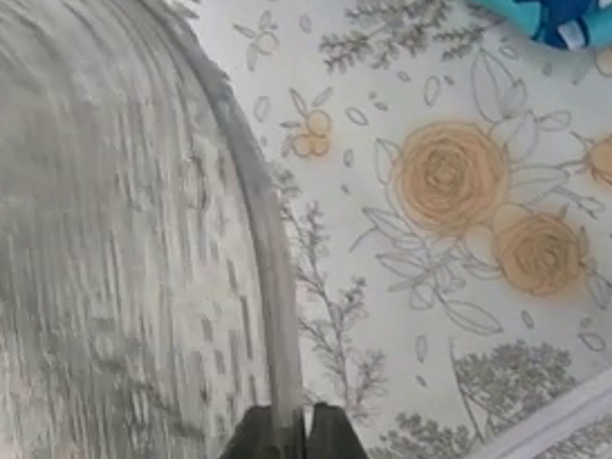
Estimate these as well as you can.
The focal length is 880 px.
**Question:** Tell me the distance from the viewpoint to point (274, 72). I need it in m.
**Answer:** approx. 0.330 m

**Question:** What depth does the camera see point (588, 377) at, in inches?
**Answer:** approx. 11.3 in

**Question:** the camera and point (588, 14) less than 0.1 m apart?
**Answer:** no

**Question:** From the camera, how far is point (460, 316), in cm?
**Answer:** approx. 30.1 cm

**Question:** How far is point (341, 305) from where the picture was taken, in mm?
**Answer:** approx. 314 mm

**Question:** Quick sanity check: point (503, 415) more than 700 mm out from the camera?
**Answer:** no

